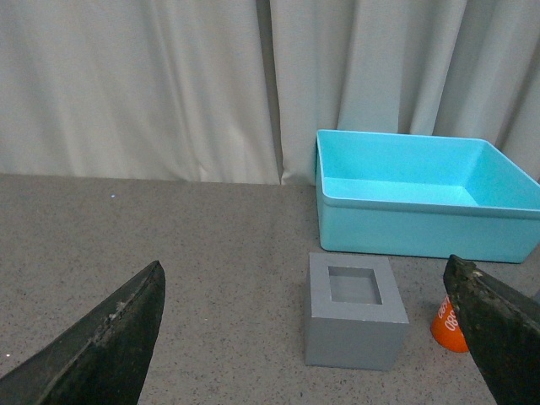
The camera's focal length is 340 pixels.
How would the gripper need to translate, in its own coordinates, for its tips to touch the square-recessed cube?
Right: 0.072 meters / down: 0.180 meters / forward: 0.139 meters

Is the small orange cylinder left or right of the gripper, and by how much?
Right: 0.184 meters

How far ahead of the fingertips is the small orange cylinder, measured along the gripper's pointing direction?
About 0.179 meters

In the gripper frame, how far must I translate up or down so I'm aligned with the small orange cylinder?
Down: 0.221 meters

